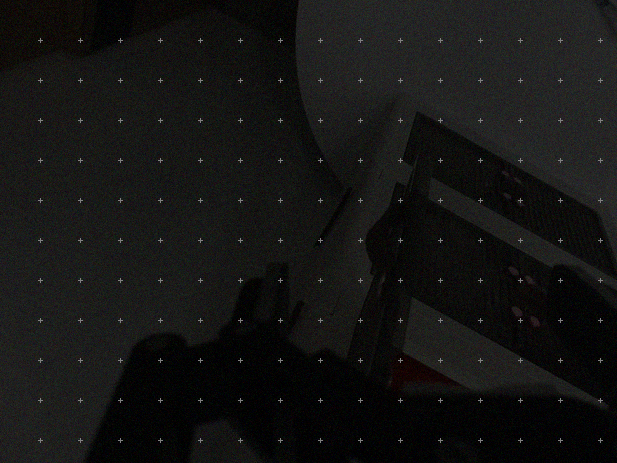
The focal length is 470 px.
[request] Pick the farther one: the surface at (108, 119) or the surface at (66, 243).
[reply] the surface at (108, 119)
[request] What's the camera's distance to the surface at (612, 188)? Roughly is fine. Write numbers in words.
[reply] eight hundred forty-five millimetres
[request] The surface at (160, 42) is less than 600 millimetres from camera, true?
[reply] no
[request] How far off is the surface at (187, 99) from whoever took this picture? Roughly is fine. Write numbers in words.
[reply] one thousand one hundred fifty-seven millimetres
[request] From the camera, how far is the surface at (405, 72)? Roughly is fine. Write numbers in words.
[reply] eight hundred fifty-six millimetres
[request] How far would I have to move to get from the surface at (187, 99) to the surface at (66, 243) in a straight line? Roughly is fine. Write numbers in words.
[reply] five hundred twenty-four millimetres
